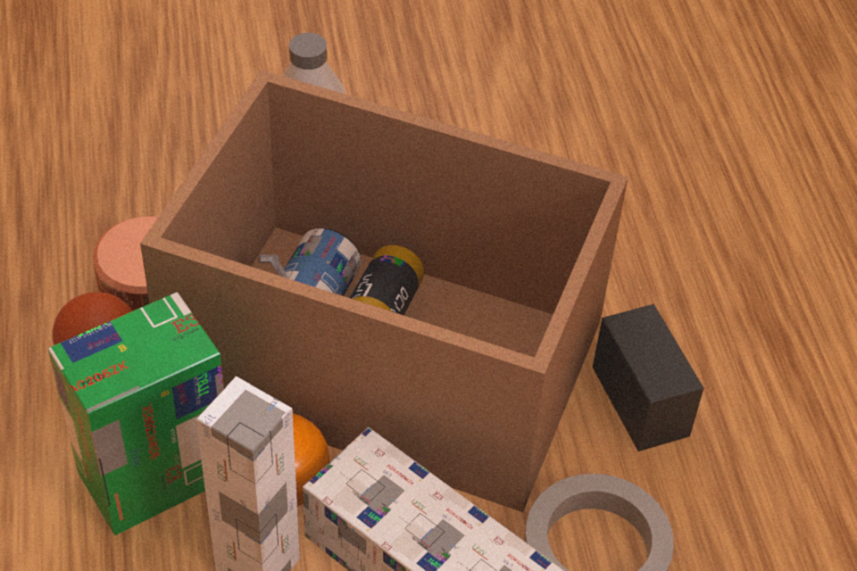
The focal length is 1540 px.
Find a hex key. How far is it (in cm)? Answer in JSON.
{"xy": [275, 262], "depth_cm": 122.2}
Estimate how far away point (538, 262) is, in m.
1.23
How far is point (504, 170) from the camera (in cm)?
117.0
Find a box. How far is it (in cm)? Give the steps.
Location: (646, 377)
Edge pixels: (613, 314), (681, 438)
Size in the image = √((681 - 613)² + (438 - 314)²) = 141 px
True size ≈ 10.9 cm
Distance from the camera = focal length · true size / size in the image = 1540 · 10.9 / 141 = 119.0 cm
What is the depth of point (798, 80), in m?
1.48
